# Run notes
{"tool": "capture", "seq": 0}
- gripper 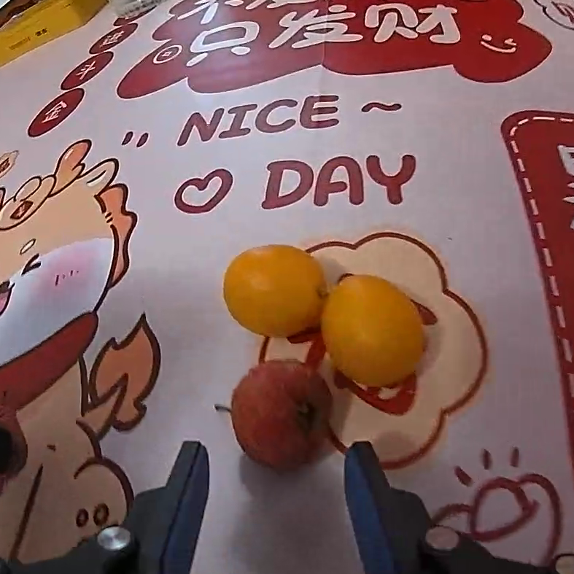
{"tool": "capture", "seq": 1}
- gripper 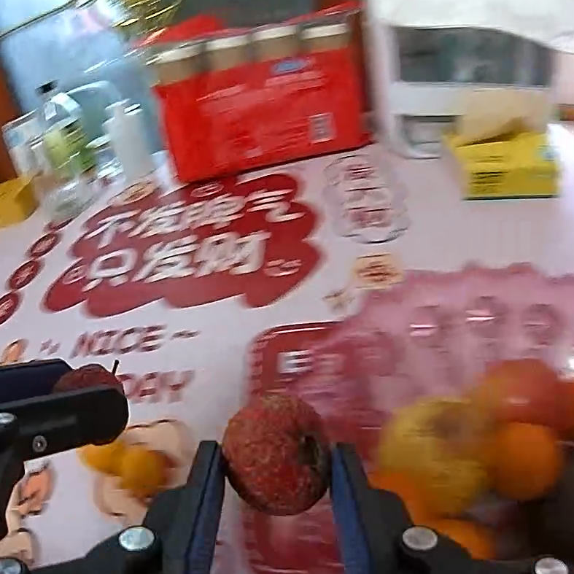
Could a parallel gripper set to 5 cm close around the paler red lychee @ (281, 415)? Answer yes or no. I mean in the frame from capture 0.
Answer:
yes
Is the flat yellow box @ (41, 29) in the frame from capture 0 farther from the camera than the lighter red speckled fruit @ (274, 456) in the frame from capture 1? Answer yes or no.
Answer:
yes
